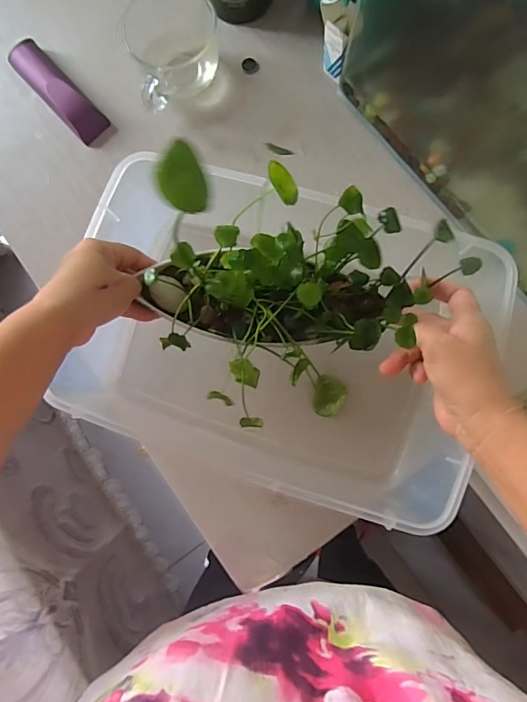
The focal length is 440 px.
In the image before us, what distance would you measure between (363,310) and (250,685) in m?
0.287

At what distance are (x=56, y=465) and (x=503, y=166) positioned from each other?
41.10 inches

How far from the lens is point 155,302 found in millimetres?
404

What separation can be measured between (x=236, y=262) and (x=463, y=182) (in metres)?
0.312

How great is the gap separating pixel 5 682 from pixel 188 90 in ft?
3.130

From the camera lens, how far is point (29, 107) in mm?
542

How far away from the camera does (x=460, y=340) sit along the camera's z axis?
0.328m

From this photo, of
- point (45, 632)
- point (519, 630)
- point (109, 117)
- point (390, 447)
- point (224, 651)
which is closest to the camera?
point (224, 651)

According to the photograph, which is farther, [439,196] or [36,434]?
[36,434]

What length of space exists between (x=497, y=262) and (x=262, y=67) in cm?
37.7

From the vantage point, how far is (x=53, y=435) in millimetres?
1153

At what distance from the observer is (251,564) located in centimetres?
48.7

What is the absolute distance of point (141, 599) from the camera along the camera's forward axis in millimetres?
1020

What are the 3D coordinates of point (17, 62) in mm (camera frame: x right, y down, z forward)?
(-306, -359, 515)

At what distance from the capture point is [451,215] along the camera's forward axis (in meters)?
0.499

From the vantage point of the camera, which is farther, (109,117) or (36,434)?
(36,434)

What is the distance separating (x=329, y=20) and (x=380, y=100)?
100mm

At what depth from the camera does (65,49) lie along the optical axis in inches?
21.60

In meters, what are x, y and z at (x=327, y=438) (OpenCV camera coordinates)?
(0.068, 0.093, 0.496)

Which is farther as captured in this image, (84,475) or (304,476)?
(84,475)

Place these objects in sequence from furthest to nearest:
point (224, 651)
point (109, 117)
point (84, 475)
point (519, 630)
point (84, 475), point (519, 630), point (109, 117), point (224, 651)

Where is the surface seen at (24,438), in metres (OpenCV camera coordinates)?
(-0.573, 0.204, 1.033)

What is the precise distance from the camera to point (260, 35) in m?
0.542
